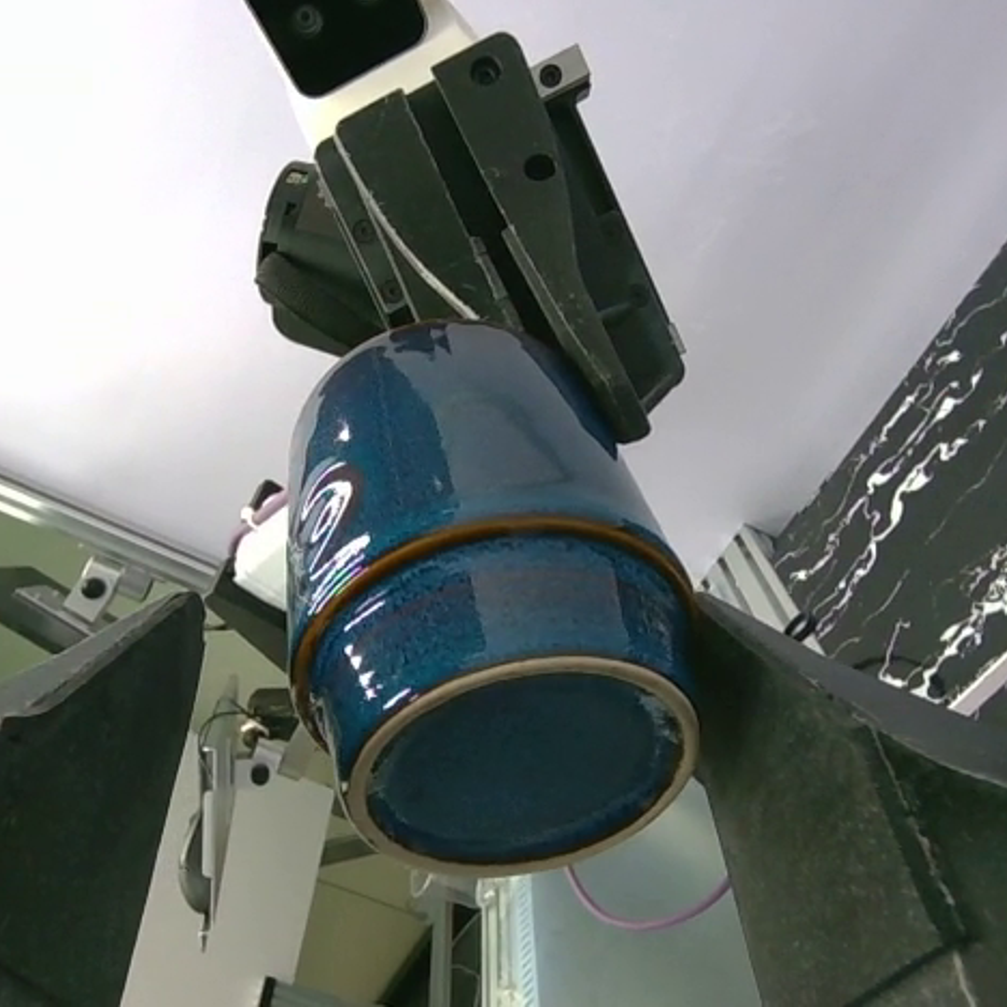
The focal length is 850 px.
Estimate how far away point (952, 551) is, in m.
0.575
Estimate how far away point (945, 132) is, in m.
0.690
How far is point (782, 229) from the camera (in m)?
0.730
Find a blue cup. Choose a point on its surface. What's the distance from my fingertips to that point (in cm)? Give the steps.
Where the fingertips would meet: at (435, 609), depth ≈ 14.9 cm
Blue cup: at (491, 607), depth ≈ 10.4 cm
Forward = object depth − fingertip depth = 10.4 − 14.9 = -4.5 cm
Right of the fingertips ≈ 0.7 cm
Down from the fingertips ≈ -0.6 cm
Straight-line distance = √(forward² + right² + down²) = √((-4.5)² + 0.7² + (-0.6)²) = 4.6 cm
